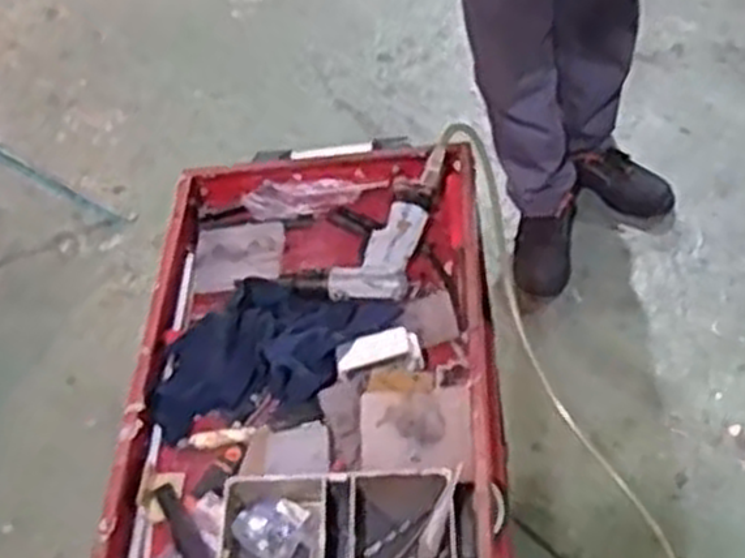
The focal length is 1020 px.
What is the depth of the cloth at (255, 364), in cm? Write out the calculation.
Endpoints: (152, 418), (401, 305)
True size ≈ 28.9 cm
Size in pixels = √((401 − 152)² + (418 − 305)²) = 273 px
Depth = focal length × true size / size in pixels = 1020 × 28.9 / 273 = 108.0 cm
